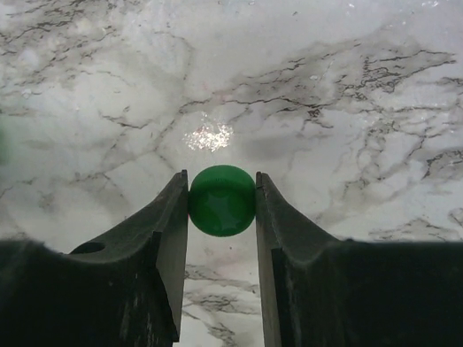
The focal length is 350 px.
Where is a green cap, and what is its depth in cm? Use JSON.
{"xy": [222, 189], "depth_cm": 14.2}
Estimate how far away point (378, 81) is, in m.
0.166
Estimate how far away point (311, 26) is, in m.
0.165
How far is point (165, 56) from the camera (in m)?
0.184
